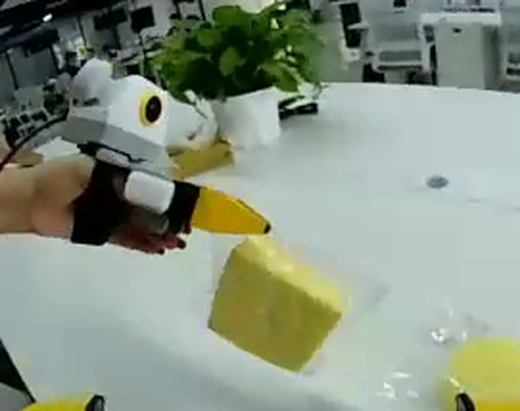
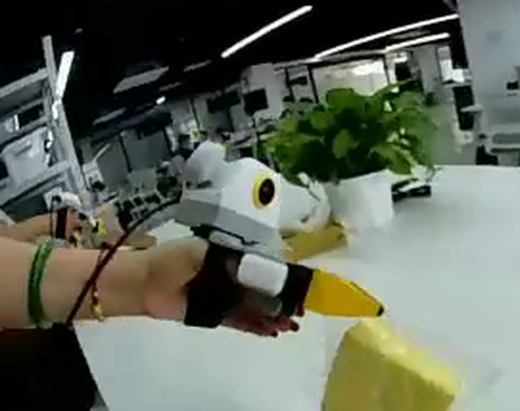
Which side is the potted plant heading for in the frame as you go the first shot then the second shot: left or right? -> Right
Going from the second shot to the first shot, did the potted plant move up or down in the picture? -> Up
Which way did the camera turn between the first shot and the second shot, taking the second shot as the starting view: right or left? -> Right
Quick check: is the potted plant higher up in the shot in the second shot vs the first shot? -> No
